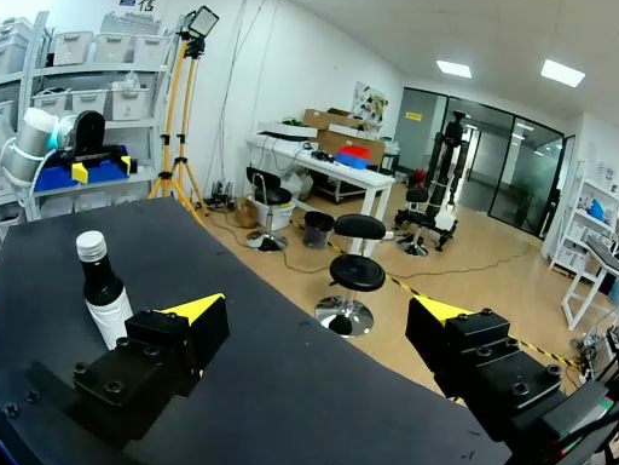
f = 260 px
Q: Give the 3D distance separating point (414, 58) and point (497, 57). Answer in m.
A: approx. 1.59 metres
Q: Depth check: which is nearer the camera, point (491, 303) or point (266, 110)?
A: point (491, 303)
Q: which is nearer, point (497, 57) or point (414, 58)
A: point (497, 57)
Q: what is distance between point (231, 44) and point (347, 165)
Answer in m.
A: approx. 1.72 metres
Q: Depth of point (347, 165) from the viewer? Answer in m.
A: approx. 2.03 metres
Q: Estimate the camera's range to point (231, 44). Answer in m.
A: approx. 1.94 metres
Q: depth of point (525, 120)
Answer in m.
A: approx. 3.11 metres
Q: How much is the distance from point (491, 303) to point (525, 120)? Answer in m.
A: approx. 3.86 metres
